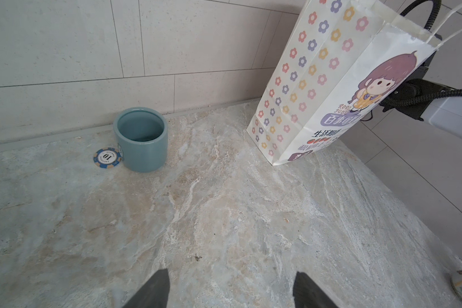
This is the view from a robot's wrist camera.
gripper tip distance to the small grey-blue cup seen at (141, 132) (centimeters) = 32
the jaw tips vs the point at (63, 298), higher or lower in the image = higher
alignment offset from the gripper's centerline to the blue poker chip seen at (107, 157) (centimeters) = left by 21 / down by 4
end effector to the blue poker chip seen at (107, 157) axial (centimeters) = 25
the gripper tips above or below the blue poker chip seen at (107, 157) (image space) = below
